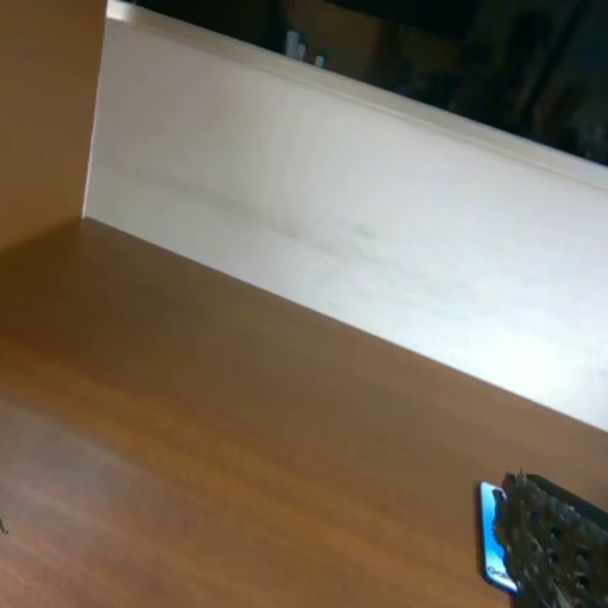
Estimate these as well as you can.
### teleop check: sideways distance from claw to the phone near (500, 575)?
Looks like 4.1 centimetres right.

